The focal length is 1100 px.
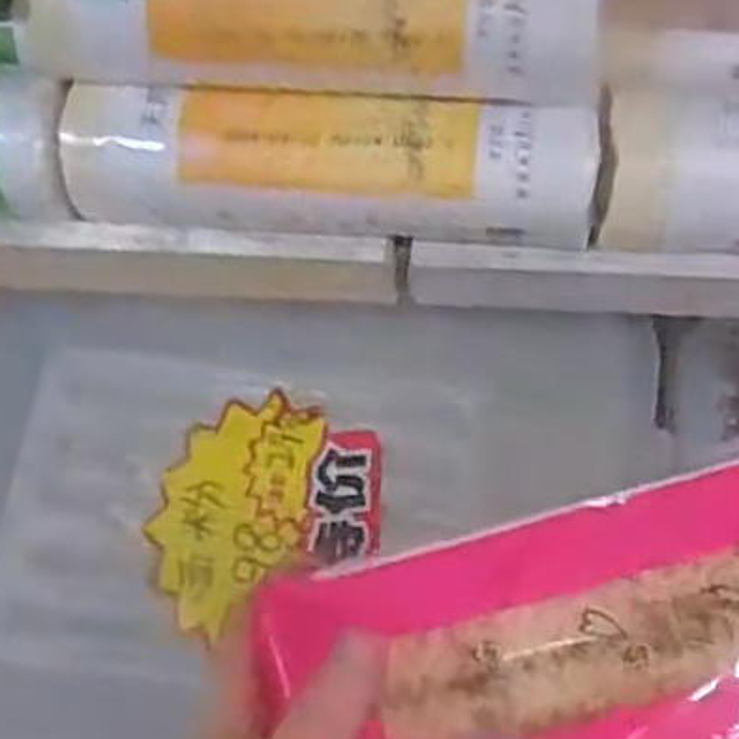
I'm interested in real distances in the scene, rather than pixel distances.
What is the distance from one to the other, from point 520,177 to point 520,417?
172 millimetres

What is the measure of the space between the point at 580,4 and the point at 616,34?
2.03 inches

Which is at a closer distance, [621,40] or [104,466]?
[621,40]

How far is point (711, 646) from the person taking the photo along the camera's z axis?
338 mm

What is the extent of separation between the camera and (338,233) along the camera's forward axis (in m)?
0.506

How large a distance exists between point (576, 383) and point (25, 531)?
1.034ft

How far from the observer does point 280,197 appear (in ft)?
1.638

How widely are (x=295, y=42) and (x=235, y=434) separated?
0.224 metres

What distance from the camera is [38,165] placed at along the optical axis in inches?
19.96

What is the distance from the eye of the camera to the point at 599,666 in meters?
0.348

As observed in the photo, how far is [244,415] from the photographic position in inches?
23.96

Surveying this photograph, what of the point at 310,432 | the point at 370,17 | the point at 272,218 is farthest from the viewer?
the point at 310,432

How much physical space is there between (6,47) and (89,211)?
9.2 centimetres

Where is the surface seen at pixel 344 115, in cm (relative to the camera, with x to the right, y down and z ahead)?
(-1.0, -10.8, 47.9)

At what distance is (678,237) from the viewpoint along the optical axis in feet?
1.603

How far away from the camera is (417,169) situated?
18.82 inches

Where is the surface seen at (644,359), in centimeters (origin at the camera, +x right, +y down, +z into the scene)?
(14.9, -0.6, 59.0)

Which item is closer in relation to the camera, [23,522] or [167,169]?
[167,169]

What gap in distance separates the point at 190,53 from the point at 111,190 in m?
0.073

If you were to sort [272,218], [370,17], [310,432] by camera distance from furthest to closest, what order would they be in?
[310,432] → [272,218] → [370,17]

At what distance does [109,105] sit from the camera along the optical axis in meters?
0.506

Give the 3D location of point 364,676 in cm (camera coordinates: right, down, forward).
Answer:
(-0.1, 8.7, 30.7)

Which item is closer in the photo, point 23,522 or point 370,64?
point 370,64
